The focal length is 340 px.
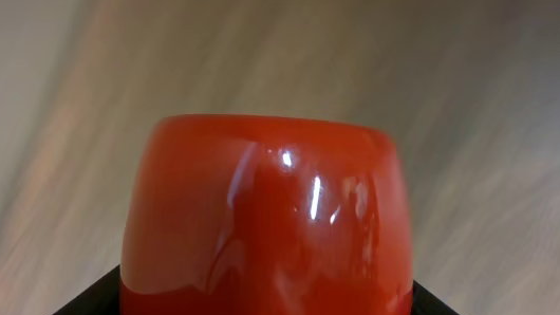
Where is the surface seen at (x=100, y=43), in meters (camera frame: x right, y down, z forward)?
(-0.124, -0.079, 0.227)

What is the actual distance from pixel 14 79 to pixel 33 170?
2.84 inches

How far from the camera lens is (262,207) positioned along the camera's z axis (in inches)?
2.62

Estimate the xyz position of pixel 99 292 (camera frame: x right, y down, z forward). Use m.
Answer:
(-0.037, 0.028, 0.068)

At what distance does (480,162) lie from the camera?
0.586 ft

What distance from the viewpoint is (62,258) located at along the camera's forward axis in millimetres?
221

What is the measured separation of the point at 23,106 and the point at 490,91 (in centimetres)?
29.9

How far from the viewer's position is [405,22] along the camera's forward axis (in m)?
0.19

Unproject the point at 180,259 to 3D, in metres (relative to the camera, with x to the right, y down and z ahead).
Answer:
(-0.019, 0.020, 0.066)

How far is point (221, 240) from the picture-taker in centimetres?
6.5

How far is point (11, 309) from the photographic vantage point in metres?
0.23

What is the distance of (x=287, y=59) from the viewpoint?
7.93 inches

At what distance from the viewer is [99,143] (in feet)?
0.73

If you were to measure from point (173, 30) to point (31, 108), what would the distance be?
0.12 m

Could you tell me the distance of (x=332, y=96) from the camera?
19.5cm

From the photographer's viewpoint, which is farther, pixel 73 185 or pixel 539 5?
pixel 73 185

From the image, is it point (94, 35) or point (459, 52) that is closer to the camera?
point (459, 52)

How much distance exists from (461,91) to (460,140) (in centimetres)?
2.5

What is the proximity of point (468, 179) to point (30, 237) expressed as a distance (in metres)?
0.28

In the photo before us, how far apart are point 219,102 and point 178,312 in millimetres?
158

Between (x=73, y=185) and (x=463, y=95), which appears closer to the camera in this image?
(x=463, y=95)
